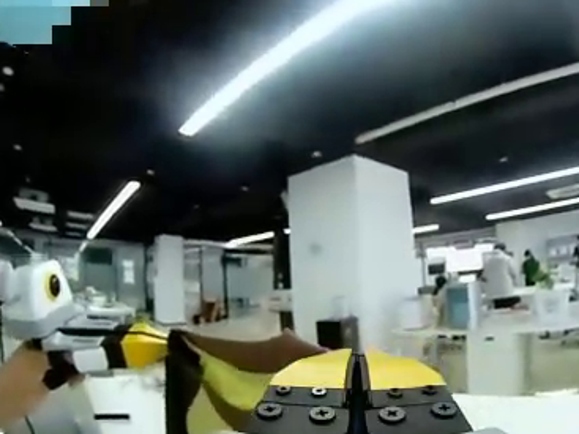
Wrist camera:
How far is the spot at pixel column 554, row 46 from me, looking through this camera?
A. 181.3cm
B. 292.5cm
A
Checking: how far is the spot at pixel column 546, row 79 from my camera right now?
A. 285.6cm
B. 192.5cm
B
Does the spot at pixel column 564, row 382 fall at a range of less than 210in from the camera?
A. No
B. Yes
B
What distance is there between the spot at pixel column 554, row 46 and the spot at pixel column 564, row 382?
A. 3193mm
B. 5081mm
A
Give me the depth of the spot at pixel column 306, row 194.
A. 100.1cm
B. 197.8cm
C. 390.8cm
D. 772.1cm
C
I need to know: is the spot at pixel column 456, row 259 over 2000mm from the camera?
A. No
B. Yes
B
